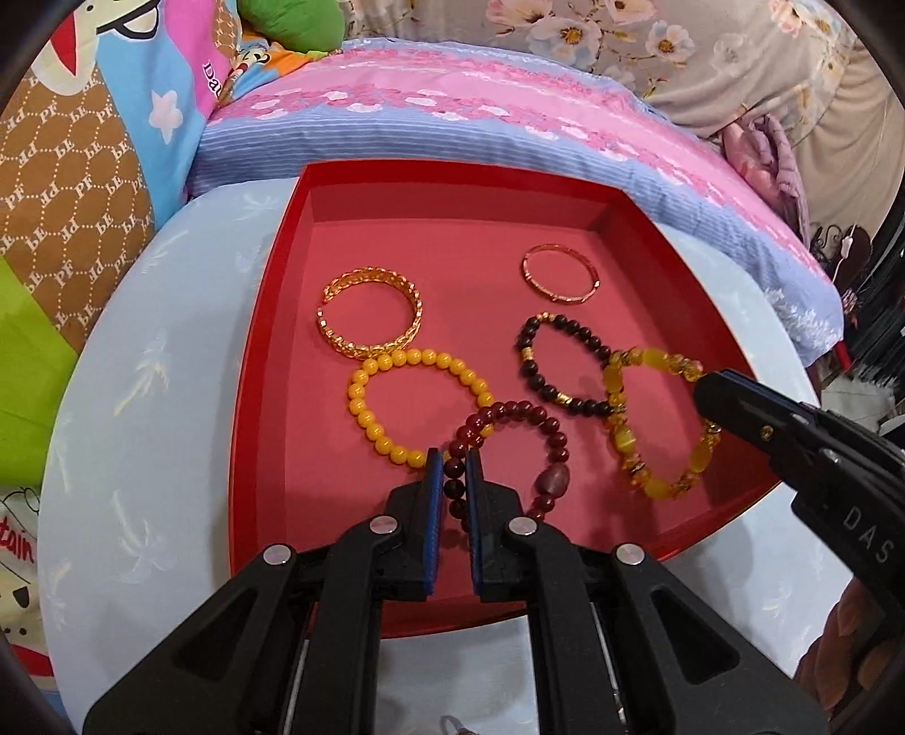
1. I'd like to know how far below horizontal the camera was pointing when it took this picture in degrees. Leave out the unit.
57
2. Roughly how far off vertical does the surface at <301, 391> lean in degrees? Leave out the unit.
89
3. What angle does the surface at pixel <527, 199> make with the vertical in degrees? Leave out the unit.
4
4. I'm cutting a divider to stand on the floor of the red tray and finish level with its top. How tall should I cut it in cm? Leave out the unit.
5
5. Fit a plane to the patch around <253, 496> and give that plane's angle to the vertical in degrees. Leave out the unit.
1
